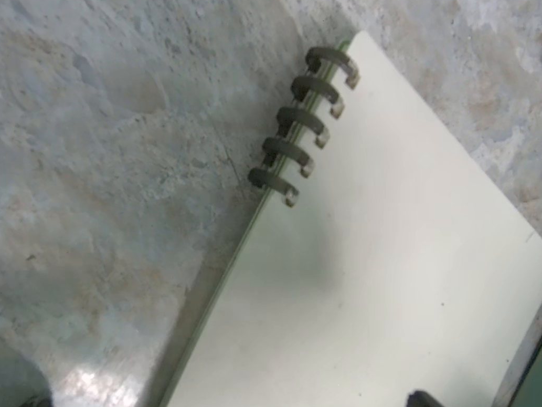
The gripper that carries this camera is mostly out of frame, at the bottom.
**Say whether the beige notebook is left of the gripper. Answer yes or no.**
No

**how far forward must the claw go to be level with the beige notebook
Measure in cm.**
4.9 cm

